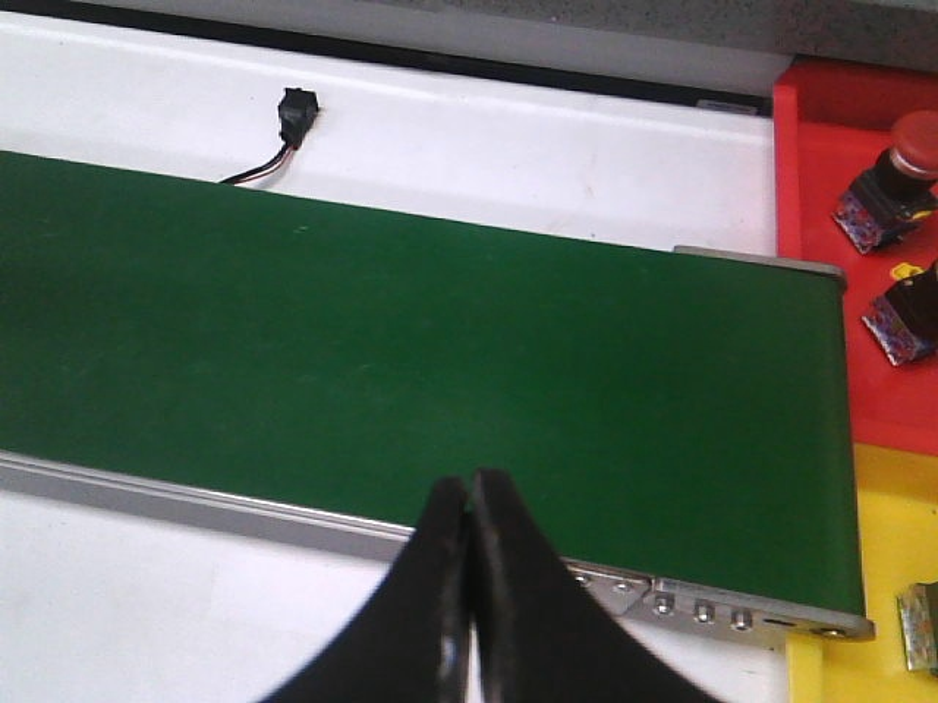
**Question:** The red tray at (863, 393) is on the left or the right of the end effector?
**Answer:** Right.

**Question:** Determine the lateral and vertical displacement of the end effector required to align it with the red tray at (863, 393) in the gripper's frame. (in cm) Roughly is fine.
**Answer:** Right by 20 cm; down by 9 cm.

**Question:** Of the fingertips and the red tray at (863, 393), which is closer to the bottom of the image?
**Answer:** The fingertips.

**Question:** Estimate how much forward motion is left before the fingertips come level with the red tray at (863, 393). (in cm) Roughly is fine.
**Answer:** 24 cm.

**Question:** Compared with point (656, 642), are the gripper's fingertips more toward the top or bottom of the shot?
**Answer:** Top.

